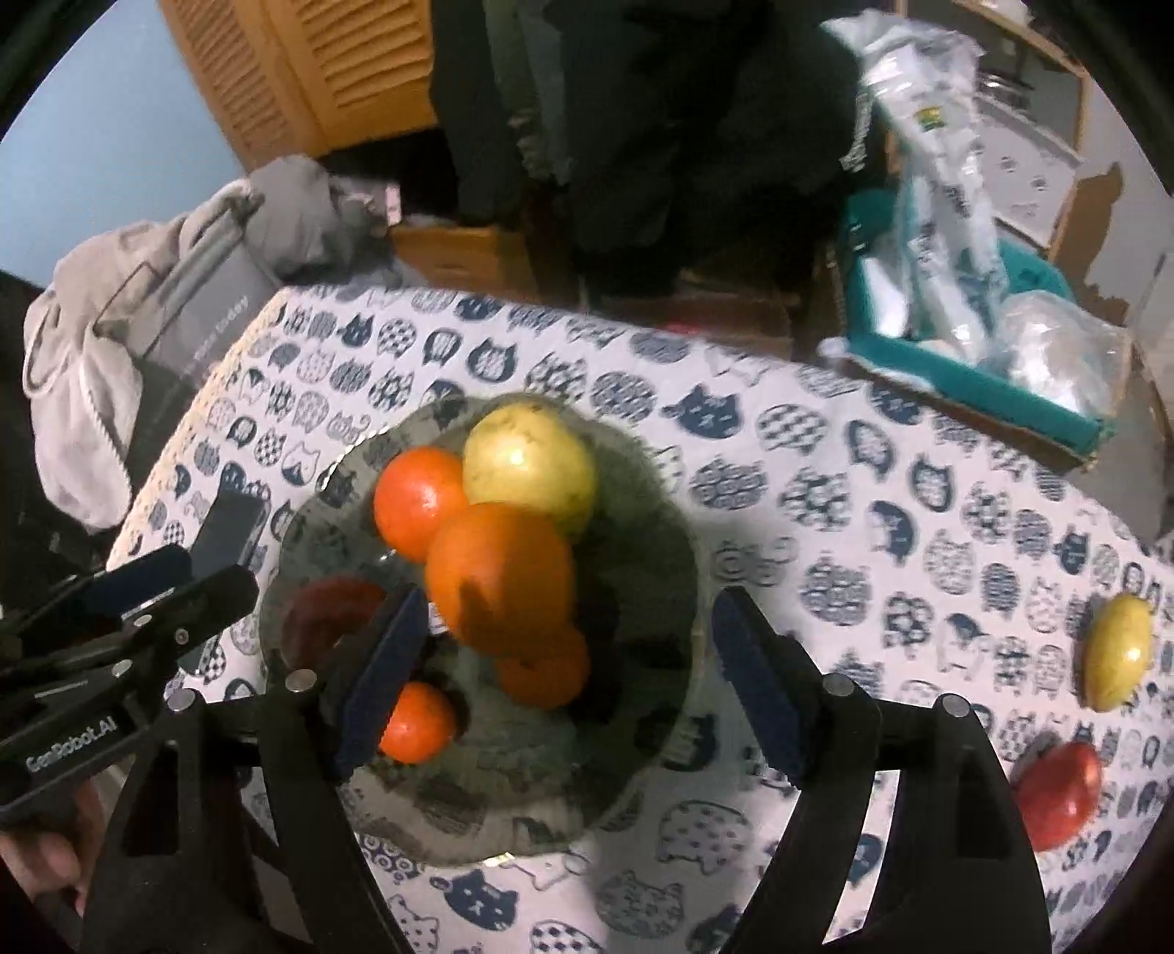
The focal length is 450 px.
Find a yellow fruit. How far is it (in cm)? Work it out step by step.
Pixel: (523, 459)
Edge pixels: (467, 440), (596, 485)
Span in the image = sqrt((596 - 467)^2 + (485 - 440)^2) = 137 px
Physical span ≈ 6.3 cm
Depth = focal length * physical span / span in the image = 450 * 6.3 / 137 = 20.7 cm
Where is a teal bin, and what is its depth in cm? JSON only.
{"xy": [874, 207], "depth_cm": 35.9}
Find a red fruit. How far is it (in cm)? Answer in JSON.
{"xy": [332, 607], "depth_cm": 19.9}
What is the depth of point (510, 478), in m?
0.196
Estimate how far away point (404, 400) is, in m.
0.328
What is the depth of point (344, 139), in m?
0.565
